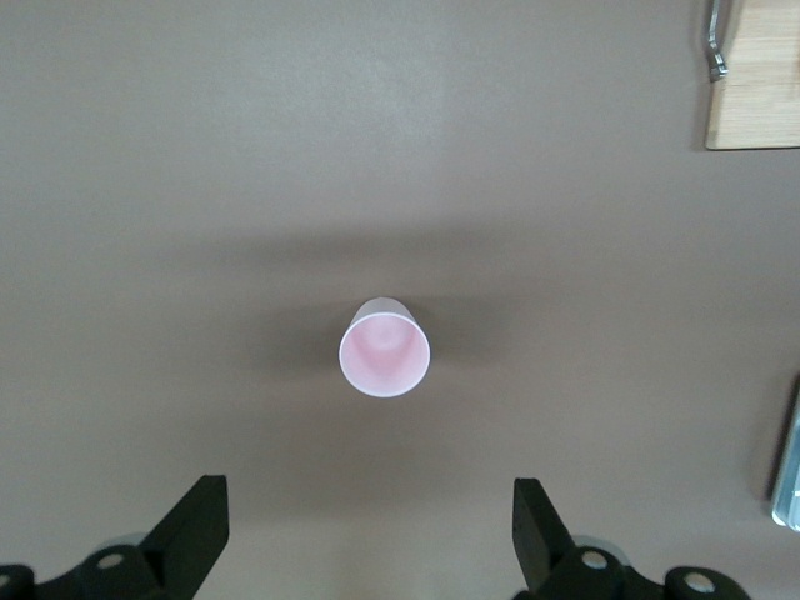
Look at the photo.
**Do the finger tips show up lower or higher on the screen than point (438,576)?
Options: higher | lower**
higher

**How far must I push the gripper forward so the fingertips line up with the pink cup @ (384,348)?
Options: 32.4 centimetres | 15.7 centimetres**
32.4 centimetres

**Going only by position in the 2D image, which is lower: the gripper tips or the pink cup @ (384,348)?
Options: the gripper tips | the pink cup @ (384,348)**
the gripper tips

